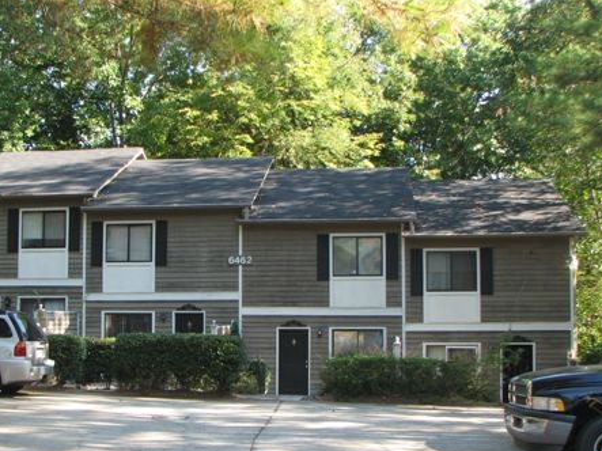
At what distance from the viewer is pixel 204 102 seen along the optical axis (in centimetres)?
3687

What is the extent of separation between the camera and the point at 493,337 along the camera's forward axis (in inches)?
1055

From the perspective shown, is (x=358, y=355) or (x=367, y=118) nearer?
(x=358, y=355)

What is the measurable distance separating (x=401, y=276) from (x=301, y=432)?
13471 mm

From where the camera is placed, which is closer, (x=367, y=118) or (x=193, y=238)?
(x=193, y=238)

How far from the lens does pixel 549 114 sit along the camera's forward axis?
17.5 m

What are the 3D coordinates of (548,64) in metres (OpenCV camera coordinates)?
(5.14, -3.35, 18.92)

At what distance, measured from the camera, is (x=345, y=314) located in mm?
26788

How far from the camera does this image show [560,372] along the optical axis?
34.3ft

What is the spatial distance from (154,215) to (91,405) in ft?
35.0

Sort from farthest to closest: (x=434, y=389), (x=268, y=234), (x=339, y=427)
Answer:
(x=268, y=234) > (x=434, y=389) > (x=339, y=427)

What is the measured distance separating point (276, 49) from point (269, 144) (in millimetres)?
26828

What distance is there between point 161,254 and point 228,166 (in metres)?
4.45

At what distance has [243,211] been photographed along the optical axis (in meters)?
26.7

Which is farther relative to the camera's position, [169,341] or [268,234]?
[268,234]

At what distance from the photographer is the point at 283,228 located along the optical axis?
26.9 m

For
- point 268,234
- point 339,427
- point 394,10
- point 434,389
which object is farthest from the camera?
point 268,234

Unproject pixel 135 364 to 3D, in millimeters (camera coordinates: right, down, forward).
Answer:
(-4177, 3509, 22558)

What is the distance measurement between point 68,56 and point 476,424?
9.26m

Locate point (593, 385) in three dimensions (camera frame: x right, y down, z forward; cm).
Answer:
(324, 177, 1011)

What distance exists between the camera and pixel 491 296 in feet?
88.1

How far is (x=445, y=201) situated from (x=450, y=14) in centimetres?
1974

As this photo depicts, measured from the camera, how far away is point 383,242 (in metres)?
26.7
